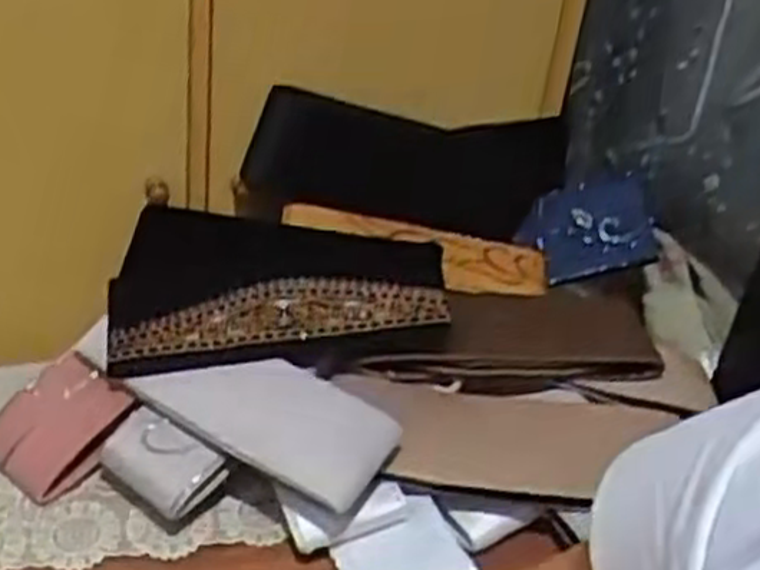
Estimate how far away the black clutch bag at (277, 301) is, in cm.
93.4
